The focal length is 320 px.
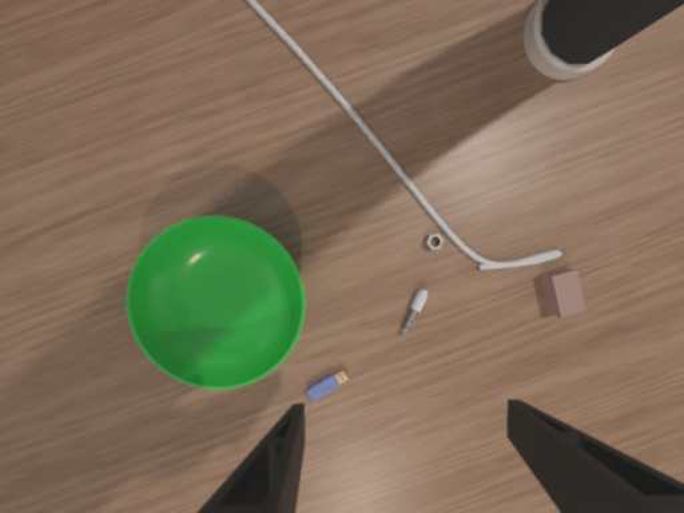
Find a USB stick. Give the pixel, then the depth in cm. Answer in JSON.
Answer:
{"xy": [326, 385], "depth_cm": 34.5}

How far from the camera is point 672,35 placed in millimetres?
336

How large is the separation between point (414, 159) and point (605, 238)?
0.755 feet

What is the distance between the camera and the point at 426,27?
0.327m

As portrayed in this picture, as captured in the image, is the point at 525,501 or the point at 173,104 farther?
the point at 525,501

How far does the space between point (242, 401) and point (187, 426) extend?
2.65 inches

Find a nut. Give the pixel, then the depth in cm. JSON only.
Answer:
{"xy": [438, 238], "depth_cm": 33.8}

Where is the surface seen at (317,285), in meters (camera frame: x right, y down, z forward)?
(-0.027, 0.031, 0.345)

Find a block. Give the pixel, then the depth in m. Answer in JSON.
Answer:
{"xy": [563, 291], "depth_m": 0.334}

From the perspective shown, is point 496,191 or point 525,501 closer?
point 496,191

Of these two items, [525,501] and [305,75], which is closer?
[305,75]

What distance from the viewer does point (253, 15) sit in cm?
32.1

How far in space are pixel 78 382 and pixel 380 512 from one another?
368mm

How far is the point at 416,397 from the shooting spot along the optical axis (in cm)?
35.9

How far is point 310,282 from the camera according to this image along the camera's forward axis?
34.5 centimetres

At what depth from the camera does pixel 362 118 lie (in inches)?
13.09

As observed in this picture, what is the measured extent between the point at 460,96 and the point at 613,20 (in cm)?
12.4

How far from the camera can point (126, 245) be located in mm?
335

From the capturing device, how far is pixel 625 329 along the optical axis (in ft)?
1.182

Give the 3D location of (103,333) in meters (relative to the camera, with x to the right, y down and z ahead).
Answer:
(-0.257, 0.083, 0.342)

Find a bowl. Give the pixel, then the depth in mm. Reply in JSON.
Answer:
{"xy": [215, 302], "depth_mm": 339}

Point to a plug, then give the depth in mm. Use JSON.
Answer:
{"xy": [414, 307], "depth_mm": 339}
